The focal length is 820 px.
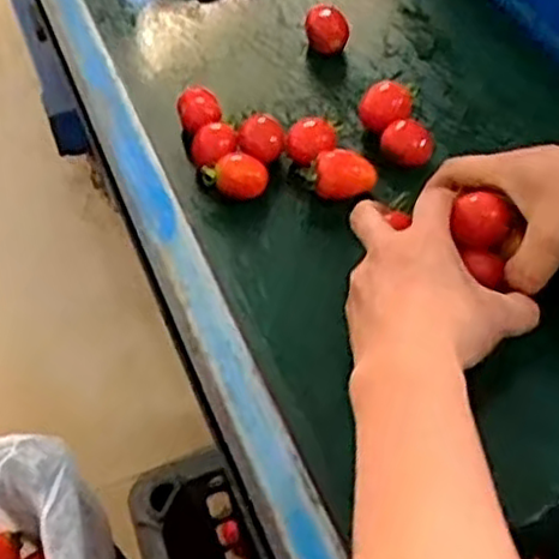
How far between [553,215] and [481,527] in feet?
0.607

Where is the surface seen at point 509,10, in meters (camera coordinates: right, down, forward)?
(0.164, -0.193, 0.575)

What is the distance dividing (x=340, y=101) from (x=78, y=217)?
1.443 ft

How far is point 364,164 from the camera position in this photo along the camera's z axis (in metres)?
0.514

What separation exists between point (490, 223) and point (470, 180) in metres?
0.027

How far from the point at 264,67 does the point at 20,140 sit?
488 millimetres

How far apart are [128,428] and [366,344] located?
41.5 cm

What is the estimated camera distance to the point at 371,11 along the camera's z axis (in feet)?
2.003

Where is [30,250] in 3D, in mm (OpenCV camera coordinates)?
(-282, -34, 921)

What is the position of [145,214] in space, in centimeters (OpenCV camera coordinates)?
(-7.6, -3.7, 45.9)

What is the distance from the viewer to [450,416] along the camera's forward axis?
344 mm

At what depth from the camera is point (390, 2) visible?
62.1 cm

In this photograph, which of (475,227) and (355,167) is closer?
(475,227)

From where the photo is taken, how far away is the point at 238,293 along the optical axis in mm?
485

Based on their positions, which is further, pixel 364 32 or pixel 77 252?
pixel 77 252

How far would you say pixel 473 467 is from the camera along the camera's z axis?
32.6cm

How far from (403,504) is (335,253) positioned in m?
0.228

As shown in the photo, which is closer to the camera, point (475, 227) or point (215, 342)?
point (215, 342)

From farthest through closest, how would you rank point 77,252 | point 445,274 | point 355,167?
point 77,252
point 355,167
point 445,274

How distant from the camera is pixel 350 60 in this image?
605 mm

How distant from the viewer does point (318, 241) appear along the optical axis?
52.0 cm

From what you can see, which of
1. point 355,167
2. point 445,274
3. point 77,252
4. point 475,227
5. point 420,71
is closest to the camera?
point 445,274

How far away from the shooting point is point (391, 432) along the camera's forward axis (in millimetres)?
340
